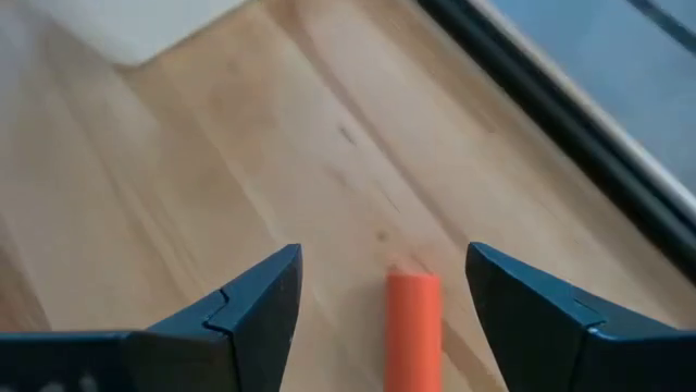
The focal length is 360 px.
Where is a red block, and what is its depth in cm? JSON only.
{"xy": [413, 328], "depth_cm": 18.1}
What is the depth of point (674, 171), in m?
0.232
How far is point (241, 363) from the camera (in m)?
0.064
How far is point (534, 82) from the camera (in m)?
0.237
